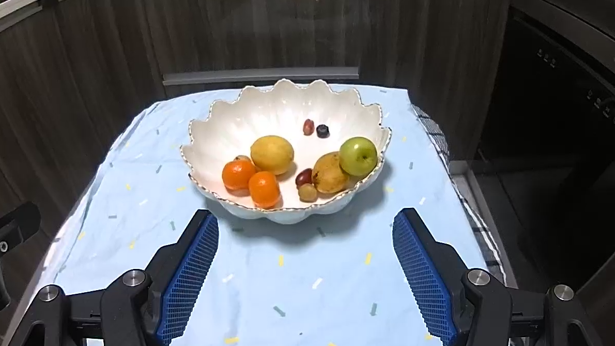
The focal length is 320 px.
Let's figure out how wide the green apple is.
Just about 4.8 centimeters.

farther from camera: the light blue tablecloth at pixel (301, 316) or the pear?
The pear, by depth.

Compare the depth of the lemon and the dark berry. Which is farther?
The dark berry is the more distant one.

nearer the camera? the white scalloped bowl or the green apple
Going with the green apple.

